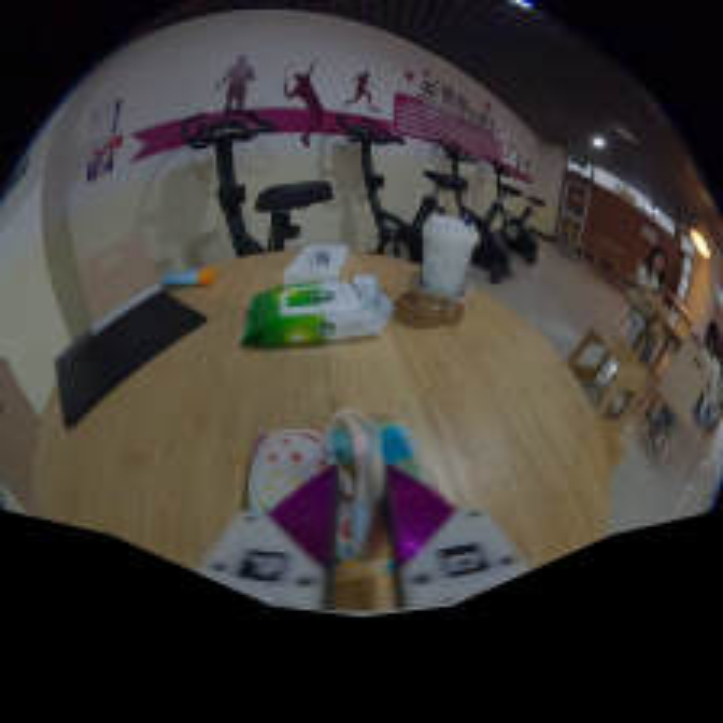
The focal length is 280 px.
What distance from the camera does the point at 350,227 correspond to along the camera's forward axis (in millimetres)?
2369

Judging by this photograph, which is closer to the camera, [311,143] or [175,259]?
[175,259]

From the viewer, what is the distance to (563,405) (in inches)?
12.40

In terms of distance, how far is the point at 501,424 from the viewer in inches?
11.50

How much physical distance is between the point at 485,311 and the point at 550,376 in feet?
0.603

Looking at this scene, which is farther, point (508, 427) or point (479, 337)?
point (479, 337)

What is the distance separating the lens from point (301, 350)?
0.374m

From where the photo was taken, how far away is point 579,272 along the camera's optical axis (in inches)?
150.17

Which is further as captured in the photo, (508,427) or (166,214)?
(166,214)

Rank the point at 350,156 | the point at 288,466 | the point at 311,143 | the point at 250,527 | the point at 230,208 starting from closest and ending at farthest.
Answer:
the point at 250,527, the point at 288,466, the point at 230,208, the point at 311,143, the point at 350,156

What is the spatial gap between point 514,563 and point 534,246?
4554 millimetres

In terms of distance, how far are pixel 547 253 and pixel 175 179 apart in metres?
5.806

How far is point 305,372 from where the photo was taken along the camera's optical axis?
0.342m

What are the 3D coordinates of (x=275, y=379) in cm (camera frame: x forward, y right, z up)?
(33.0, -10.3, -2.3)

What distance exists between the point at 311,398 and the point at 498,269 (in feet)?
10.192

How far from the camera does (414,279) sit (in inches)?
18.47

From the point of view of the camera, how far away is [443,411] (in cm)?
30.5

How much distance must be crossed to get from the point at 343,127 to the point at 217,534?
2.233 m

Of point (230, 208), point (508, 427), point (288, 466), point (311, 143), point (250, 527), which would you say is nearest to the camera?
point (250, 527)

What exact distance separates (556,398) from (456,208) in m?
3.516

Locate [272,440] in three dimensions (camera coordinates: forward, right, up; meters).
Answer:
(0.247, -0.083, -0.074)

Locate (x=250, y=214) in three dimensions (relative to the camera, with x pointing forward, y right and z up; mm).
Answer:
(1699, -792, 1034)

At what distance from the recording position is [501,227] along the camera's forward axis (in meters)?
3.612
